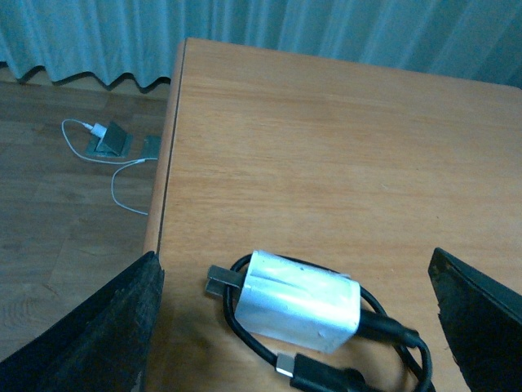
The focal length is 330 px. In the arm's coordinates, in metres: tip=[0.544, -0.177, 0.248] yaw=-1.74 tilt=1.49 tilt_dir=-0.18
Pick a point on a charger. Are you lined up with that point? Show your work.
Charger: pixel (296, 301)
Going straight down, the gripper lands at: (259, 356)
Error right in the picture ≈ 0.010 m
Error up in the picture ≈ 0.012 m
Picture right, in the arm's axes = (cos(yaw), sin(yaw)) = (cos(-1.74), sin(-1.74)) = (-0.168, -0.986)
Picture up, in the arm's axes = (-sin(yaw), cos(yaw)) = (0.986, -0.168)
Move = error right · picture right + error up · picture up = 0.010 · (-0.168, -0.986) + 0.012 · (0.986, -0.168) = (0.010, -0.012) m
Goal = tip + move = (0.544, -0.177) + (0.010, -0.012) = (0.554, -0.189) m
Length of the move = √(0.010² + (-0.012)²) = 0.016 m
Lined up (within 0.02 m)? 0.016 < 0.02, so yes
